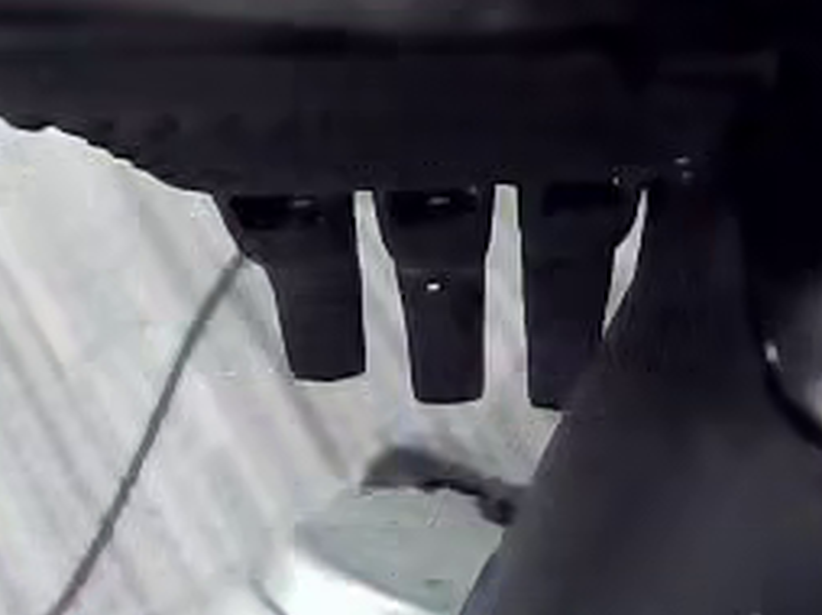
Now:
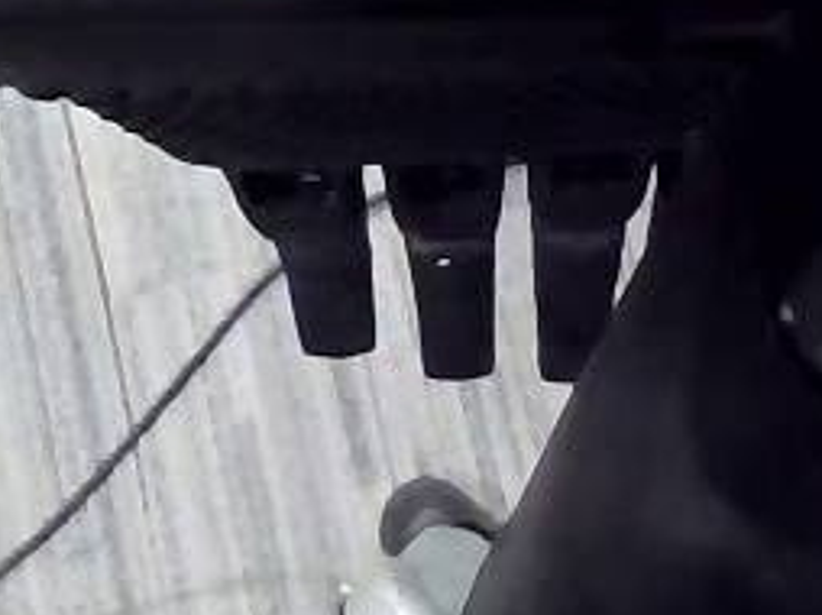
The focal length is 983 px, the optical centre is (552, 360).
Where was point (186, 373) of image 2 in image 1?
[154, 421]
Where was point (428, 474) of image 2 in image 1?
[391, 443]
